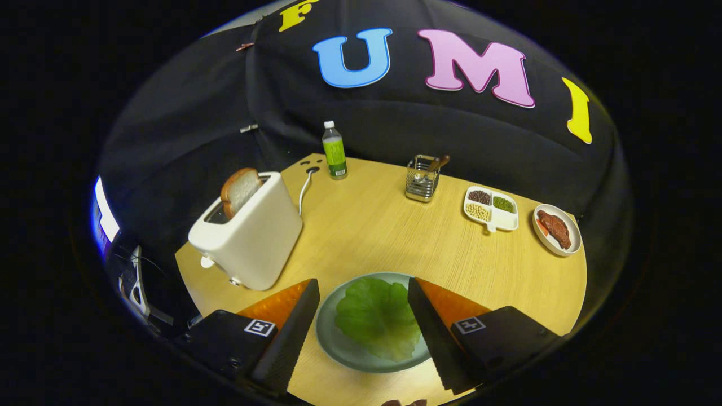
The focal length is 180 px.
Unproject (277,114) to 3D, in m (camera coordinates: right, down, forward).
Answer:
(-0.442, -0.549, 0.732)

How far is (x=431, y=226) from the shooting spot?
39.3 centimetres

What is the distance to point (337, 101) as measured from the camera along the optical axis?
1.900 feet

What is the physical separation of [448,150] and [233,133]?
1.00 m

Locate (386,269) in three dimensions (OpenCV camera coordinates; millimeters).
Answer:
(36, 123, 321)

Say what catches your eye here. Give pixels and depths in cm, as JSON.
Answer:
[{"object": "green bottle", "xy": [334, 151], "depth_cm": 52.4}, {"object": "round wooden table", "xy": [384, 237], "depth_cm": 38.4}, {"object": "round grey-green plate", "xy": [333, 344], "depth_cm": 19.3}, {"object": "white toaster", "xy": [251, 234], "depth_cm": 24.5}]

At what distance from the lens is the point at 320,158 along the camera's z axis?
76.9 centimetres

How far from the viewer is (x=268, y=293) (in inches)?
11.20

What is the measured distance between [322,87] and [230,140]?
0.57 m

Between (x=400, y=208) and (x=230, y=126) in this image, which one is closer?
(x=400, y=208)

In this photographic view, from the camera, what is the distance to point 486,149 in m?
0.45

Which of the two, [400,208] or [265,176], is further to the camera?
[400,208]

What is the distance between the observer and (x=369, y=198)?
49.9 cm

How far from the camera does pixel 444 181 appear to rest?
0.53 m

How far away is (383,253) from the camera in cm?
35.1

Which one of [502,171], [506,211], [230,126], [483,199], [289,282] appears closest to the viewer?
[289,282]

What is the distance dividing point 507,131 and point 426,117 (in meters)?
0.26

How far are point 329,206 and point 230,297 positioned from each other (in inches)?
14.44
